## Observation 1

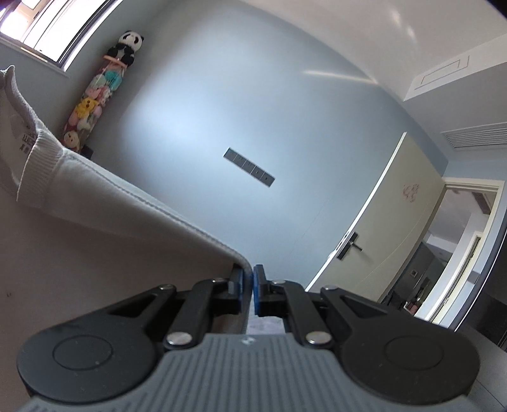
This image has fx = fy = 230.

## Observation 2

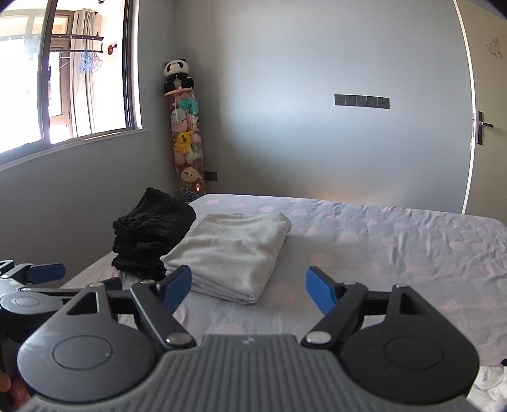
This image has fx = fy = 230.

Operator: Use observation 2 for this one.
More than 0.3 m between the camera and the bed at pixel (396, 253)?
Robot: yes
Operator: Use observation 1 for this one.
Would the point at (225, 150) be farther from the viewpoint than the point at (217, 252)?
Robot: yes
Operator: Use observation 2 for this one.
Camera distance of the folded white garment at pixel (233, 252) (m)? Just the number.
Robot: 0.61
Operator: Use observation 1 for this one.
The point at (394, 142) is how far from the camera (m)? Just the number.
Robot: 1.90
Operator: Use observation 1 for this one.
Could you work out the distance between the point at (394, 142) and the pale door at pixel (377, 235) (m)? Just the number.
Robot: 0.90
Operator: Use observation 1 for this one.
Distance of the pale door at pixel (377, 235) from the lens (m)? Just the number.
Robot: 1.88
